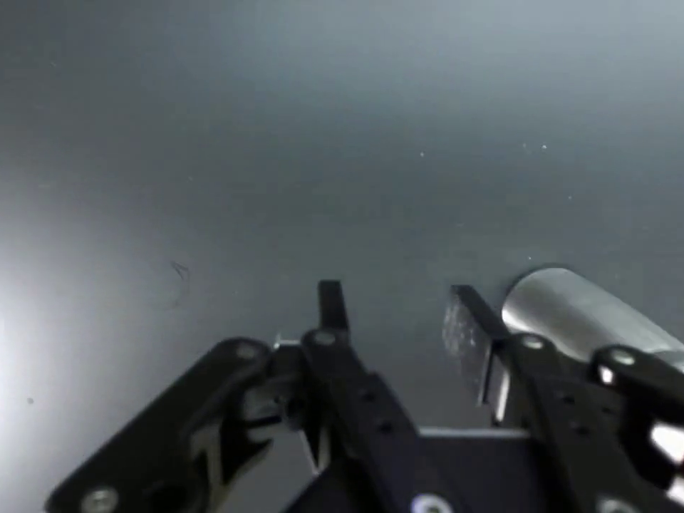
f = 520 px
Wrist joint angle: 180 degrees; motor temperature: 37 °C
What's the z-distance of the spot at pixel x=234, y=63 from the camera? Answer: approximately 51.1 centimetres
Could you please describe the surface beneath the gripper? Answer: A smooth, dark grey surface.
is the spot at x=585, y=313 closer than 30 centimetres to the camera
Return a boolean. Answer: false
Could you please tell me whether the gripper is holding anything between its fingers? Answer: No, it isn't.
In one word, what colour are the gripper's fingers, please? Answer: Black
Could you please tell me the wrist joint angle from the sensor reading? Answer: The wrist joint angle is 180 degrees.
